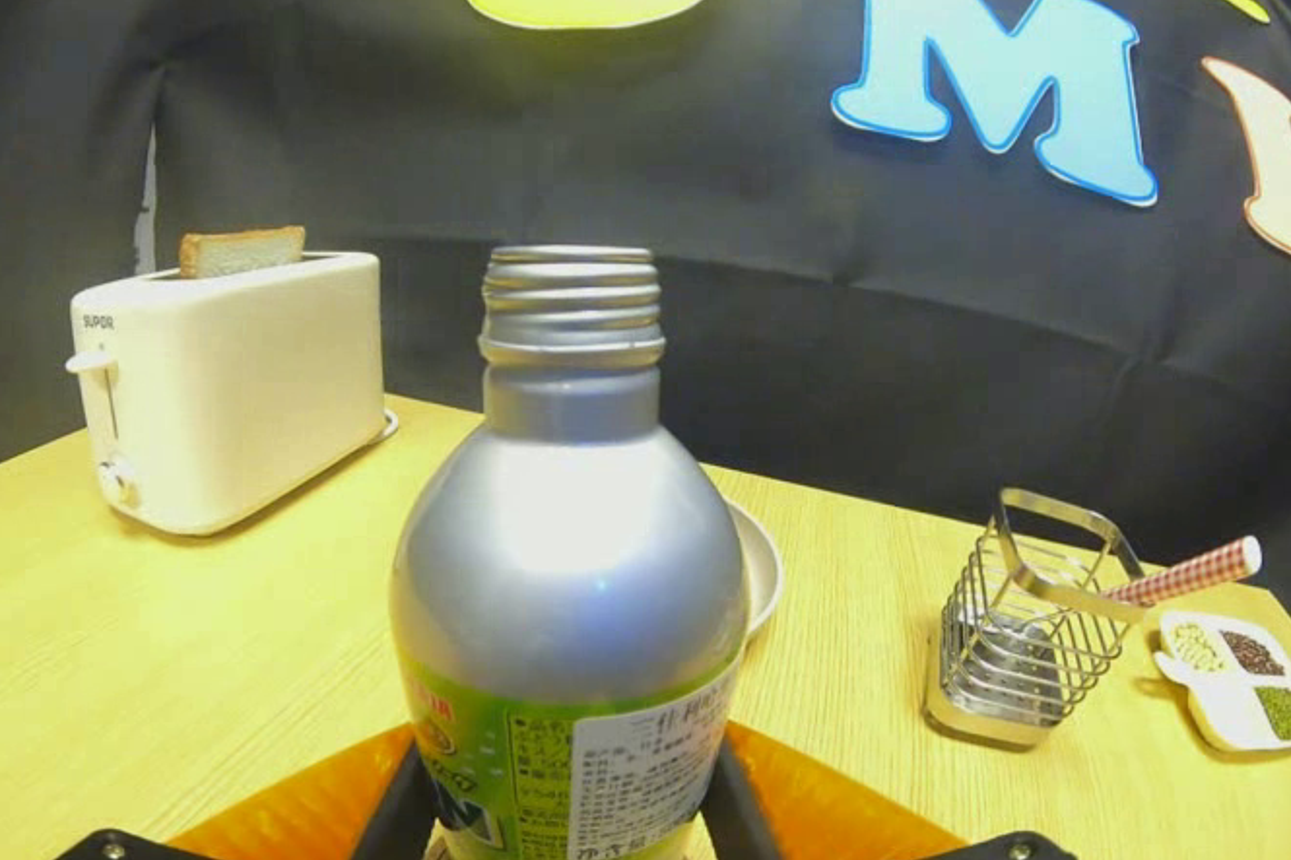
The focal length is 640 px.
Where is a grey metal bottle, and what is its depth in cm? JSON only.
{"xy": [565, 573], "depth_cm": 8.3}
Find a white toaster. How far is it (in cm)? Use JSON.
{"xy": [230, 360], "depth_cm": 32.1}
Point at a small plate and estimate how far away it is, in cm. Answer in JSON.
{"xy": [773, 579], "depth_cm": 28.7}
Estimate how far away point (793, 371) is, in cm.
52.3
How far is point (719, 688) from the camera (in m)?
0.095
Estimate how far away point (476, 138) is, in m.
0.544
